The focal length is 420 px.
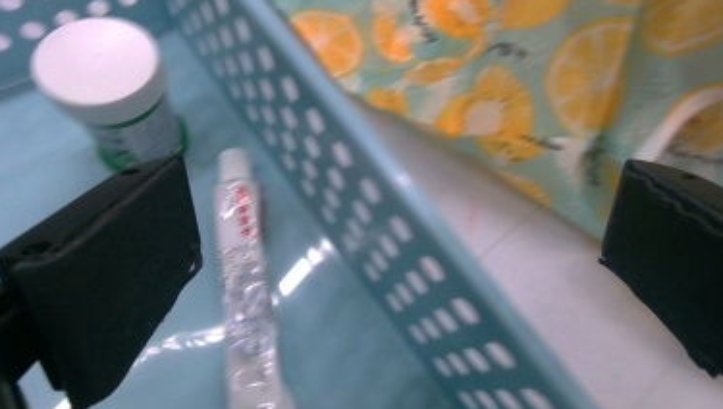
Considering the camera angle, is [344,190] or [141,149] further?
[141,149]

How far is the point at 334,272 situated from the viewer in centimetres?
18.5

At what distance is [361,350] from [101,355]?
12.3 centimetres

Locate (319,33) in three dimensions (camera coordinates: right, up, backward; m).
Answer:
(-0.023, 0.094, -0.233)

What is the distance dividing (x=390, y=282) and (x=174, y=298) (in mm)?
89

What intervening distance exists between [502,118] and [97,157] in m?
0.183

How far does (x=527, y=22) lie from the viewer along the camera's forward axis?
0.170 metres

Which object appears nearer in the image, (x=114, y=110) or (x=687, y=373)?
(x=114, y=110)

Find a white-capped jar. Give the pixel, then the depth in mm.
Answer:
[108, 85], 148 mm

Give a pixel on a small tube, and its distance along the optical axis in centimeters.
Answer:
[243,288], 15.9 centimeters

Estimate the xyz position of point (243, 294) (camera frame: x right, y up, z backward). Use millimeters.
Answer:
(-44, -34, -158)

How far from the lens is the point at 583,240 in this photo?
206 millimetres

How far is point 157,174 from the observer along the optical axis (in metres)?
0.074

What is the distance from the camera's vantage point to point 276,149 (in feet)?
0.615

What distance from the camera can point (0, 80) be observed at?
201mm

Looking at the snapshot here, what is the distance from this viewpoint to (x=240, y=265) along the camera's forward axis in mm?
162

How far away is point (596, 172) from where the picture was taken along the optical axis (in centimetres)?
19.0

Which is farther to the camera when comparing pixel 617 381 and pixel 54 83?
pixel 617 381

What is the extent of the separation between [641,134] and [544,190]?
0.046 m
